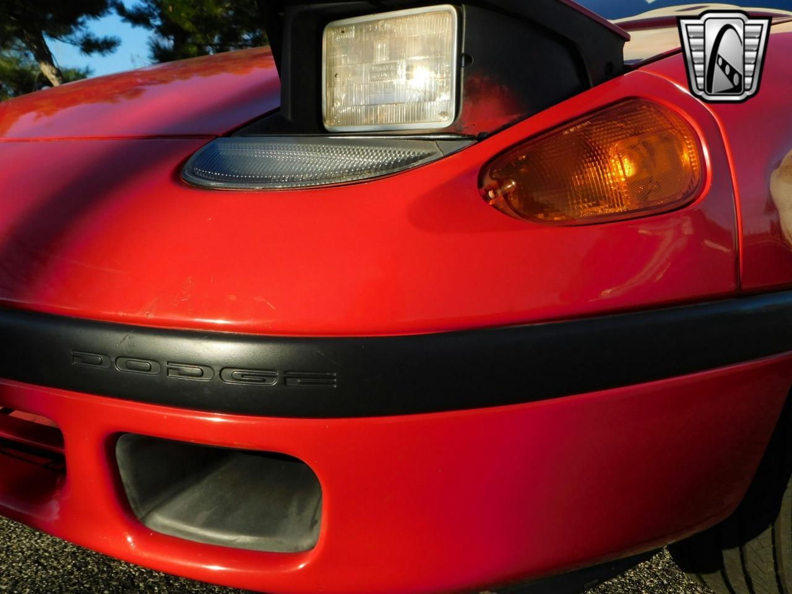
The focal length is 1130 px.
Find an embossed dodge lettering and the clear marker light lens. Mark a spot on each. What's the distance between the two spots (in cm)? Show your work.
Embossed dodge lettering: at (206, 371), depth ≈ 109.8 cm
Clear marker light lens: at (307, 160), depth ≈ 120.2 cm
Offset in the image plane ≈ 23.7 cm
Depth offset = 120.2 − 109.8 = 10.4 cm
Distance = √(offset in the image plane² + depth offset²) = √(23.7² + 10.4²) = 25.9 cm
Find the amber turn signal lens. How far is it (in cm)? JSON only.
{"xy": [599, 167], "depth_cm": 114.2}
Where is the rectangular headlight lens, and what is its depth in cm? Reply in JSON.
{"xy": [390, 70], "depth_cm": 119.4}
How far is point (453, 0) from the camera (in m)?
1.155
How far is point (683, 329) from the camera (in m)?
1.143
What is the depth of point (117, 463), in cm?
118.0
